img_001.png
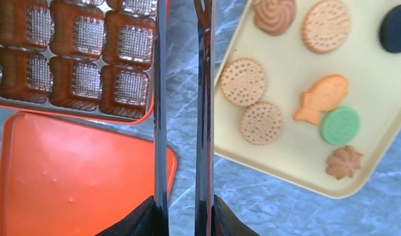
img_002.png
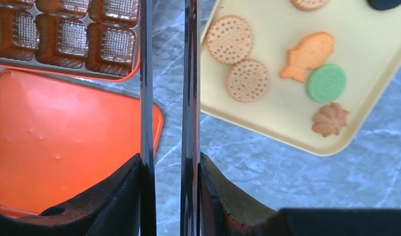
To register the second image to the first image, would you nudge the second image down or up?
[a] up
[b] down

[b]

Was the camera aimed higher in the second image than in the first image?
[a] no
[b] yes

[a]

